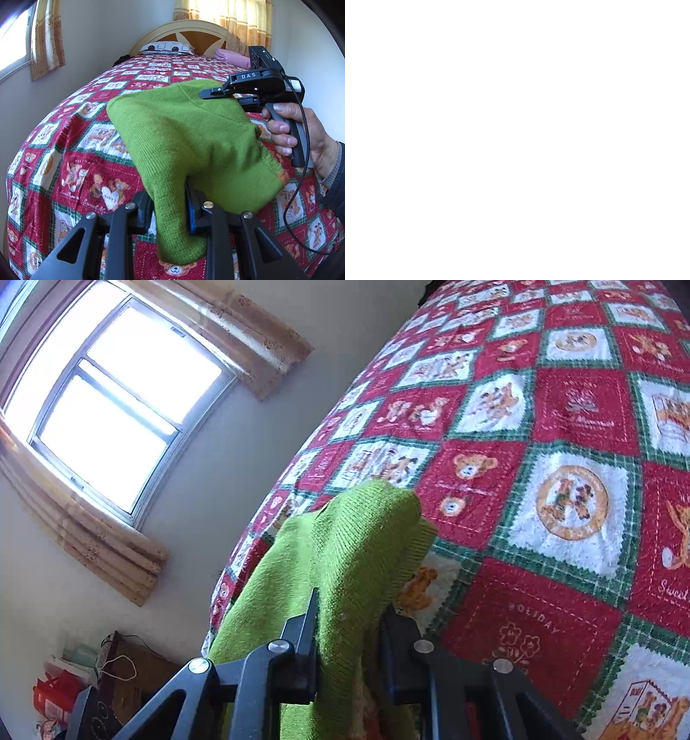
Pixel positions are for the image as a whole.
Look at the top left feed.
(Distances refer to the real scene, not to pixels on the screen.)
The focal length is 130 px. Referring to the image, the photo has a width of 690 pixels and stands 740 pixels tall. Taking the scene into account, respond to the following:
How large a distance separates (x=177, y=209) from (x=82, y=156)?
16.0cm

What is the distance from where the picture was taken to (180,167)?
0.097 m

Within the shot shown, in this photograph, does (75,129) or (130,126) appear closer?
(130,126)

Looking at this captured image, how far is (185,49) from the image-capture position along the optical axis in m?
1.039

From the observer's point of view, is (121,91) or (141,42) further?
(141,42)

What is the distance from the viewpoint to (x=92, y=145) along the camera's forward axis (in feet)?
0.617

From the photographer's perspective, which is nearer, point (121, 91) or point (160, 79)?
point (121, 91)

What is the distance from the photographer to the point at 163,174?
0.089 m

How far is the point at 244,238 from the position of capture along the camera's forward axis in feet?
0.160

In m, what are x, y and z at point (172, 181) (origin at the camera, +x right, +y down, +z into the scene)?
(0.003, 0.024, 0.089)

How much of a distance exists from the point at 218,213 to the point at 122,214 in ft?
0.182

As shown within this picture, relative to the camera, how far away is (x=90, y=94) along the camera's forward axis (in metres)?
0.339

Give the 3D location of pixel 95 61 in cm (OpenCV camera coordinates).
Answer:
(-91.4, -108.2, 121.7)

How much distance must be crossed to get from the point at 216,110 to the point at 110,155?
16.1 centimetres

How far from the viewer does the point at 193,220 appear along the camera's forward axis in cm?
6.8

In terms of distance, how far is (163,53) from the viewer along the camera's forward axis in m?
1.085

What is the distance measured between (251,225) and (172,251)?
0.169 ft
